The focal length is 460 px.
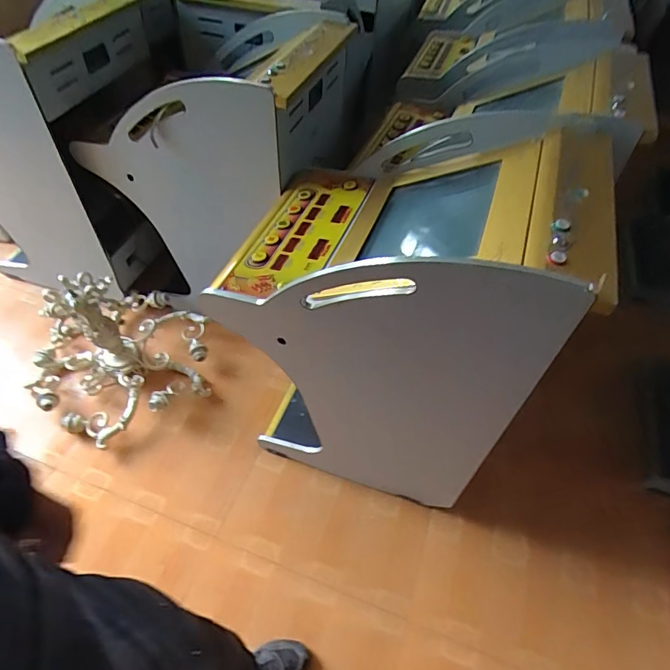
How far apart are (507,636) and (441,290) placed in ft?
3.077

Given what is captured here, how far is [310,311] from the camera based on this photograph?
33.91 inches

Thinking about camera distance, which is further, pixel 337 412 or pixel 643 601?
pixel 643 601

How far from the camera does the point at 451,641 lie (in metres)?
1.101

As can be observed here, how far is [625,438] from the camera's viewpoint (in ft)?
5.079

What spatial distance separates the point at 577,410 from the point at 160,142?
1552 mm

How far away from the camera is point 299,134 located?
1010 millimetres

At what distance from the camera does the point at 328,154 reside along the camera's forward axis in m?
1.214

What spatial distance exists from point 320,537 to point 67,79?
1.284 metres

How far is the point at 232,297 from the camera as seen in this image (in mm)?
907

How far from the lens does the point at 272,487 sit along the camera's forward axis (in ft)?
4.334

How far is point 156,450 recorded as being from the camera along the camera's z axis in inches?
53.78

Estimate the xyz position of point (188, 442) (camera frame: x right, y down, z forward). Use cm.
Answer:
(-44.3, 32.5, 138.1)

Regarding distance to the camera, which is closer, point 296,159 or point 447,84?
point 296,159

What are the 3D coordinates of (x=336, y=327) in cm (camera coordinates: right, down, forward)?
(0.3, -1.5, 87.3)

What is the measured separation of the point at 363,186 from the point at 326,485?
0.827 metres

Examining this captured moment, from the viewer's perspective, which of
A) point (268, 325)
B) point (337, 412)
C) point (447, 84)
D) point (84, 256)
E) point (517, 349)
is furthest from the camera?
point (84, 256)

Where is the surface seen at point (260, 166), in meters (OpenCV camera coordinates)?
(-0.183, -0.411, 1.119)

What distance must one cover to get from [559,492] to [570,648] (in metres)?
0.419

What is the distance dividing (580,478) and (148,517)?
4.316ft

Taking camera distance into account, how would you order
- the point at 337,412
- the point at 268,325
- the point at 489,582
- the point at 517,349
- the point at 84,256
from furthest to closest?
the point at 84,256
the point at 489,582
the point at 337,412
the point at 268,325
the point at 517,349

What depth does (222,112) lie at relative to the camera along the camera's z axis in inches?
36.36

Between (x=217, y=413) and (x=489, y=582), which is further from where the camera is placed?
(x=217, y=413)
